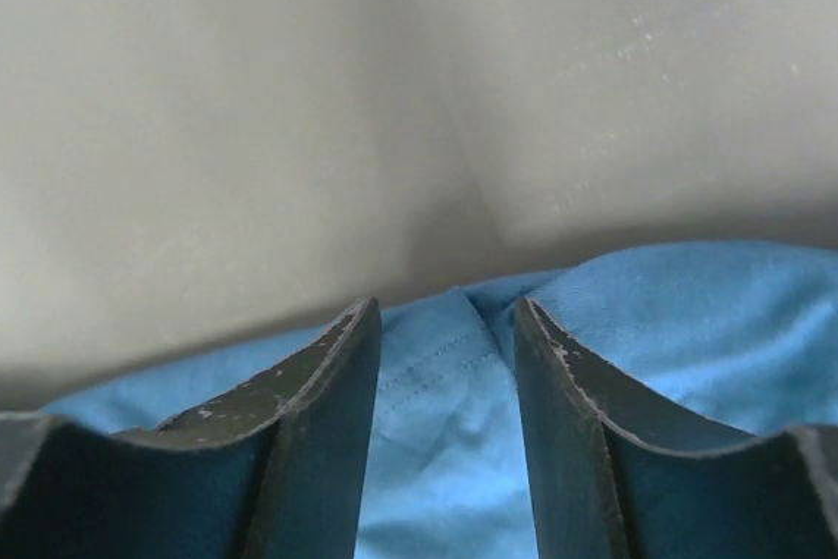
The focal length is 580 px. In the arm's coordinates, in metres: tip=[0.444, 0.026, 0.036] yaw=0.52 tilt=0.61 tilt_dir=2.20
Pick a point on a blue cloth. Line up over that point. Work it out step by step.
Blue cloth: pixel (765, 336)
Going straight down, the gripper lands at: (448, 299)
Offset right in the image: about 0.074 m
Offset up in the image: about 0.001 m
Image right, in the arm's axes = (cos(yaw), sin(yaw)) = (cos(0.52), sin(0.52)) = (0.868, 0.497)
Image up, in the arm's axes = (-sin(yaw), cos(yaw)) = (-0.497, 0.868)
Move = offset right * image right + offset up * image up = 0.074 * (0.868, 0.497) + 0.001 * (-0.497, 0.868) = (0.064, 0.038) m
New position = tip + move = (0.444, 0.026) + (0.064, 0.038) = (0.508, 0.064) m
Distance to move = sqrt(0.064^2 + 0.038^2) = 0.074 m
Already lined up (within 0.02 m)? 0.074 >= 0.02, so no
